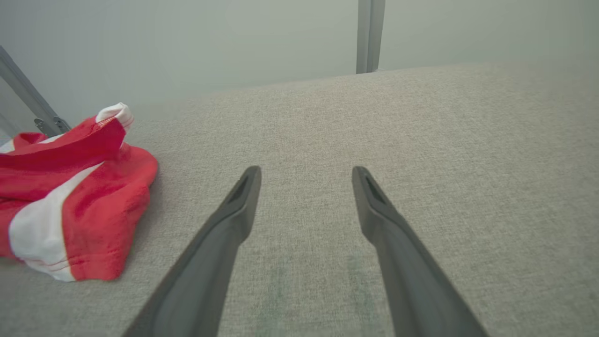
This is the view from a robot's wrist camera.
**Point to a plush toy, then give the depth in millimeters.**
I can't find the plush toy in this picture.

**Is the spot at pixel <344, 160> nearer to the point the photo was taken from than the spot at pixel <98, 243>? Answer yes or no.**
no

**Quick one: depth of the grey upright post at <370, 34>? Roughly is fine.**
553 mm

